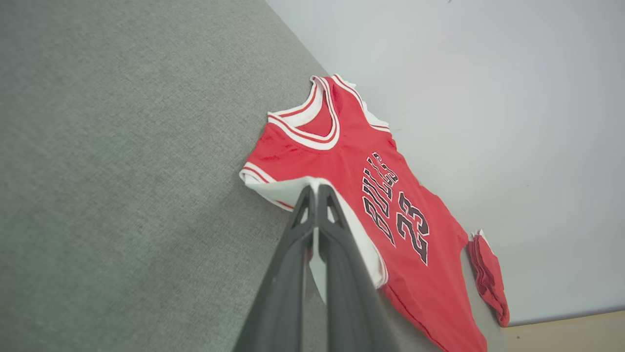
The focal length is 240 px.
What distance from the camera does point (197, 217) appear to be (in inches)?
6.35

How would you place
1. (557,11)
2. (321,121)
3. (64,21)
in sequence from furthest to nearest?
(557,11)
(321,121)
(64,21)

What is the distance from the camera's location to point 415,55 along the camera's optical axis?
54.0cm

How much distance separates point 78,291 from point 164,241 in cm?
4.5

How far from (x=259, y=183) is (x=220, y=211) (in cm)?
3.6

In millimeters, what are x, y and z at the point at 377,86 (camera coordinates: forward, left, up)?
(599, -164, 258)

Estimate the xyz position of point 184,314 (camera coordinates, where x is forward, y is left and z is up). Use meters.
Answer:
(0.136, 0.076, -0.075)

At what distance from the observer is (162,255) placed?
140 mm

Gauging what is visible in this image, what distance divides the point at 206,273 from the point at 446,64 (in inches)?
25.30

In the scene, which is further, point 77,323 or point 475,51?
point 475,51

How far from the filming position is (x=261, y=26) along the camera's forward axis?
1.045ft

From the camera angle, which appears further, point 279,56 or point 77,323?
point 279,56

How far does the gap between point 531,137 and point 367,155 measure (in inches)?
21.88

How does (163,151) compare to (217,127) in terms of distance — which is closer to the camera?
(163,151)

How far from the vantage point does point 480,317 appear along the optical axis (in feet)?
1.446

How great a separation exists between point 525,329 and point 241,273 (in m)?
1.630

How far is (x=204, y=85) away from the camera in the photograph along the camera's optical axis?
20.2cm

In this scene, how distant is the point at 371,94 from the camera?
61.6 centimetres

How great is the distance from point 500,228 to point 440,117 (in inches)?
19.49

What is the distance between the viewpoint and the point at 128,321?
0.117m

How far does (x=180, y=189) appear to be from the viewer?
6.29 inches

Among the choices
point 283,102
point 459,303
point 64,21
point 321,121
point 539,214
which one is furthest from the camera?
point 539,214

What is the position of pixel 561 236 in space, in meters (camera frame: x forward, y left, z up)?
(0.772, -0.859, -0.172)
